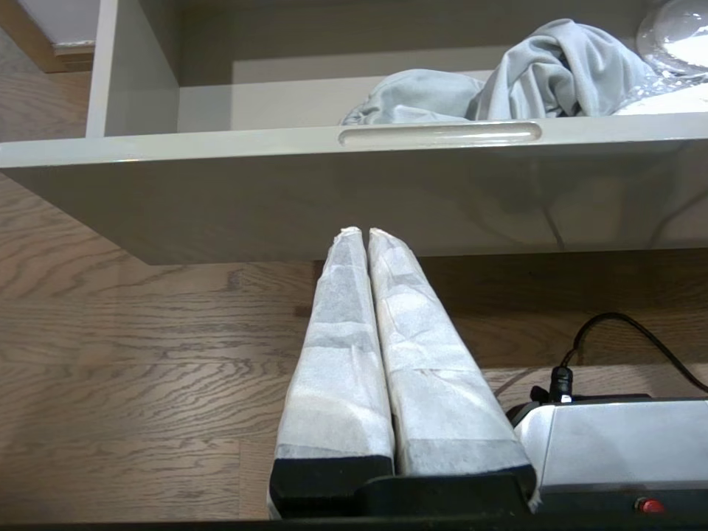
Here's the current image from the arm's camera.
(1) how far away is the point at (521, 212) from the camera in this shot
(in meters)
Solution: 0.389
(2) From the camera, how far is the wood floor at (34, 332)? (in meters)
Solution: 0.858
(3) Work out how far the point at (389, 72) is from the wood floor at (34, 332). (in meters)
Solution: 0.790
